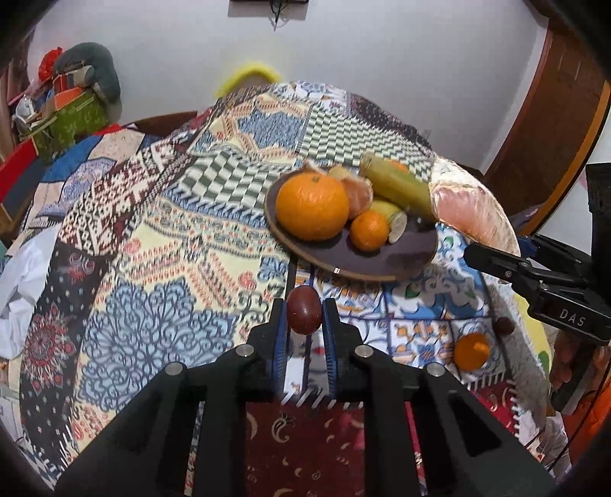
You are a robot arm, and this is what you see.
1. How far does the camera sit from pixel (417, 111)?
1313 mm
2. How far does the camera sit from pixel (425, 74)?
1070 mm
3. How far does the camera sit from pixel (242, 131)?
337 mm
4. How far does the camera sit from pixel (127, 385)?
100 mm
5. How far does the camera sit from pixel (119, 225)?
193 mm
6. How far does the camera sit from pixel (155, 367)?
115 mm
